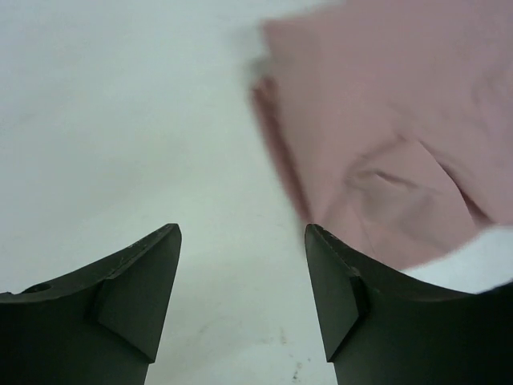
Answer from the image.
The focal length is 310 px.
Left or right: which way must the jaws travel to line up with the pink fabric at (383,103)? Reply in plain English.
From what I can see, right.
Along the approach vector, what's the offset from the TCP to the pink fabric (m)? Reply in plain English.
0.174 meters in the pointing direction.
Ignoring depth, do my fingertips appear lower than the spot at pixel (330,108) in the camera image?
Yes.
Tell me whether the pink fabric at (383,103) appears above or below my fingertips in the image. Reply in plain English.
The pink fabric at (383,103) appears above the fingertips in the image.
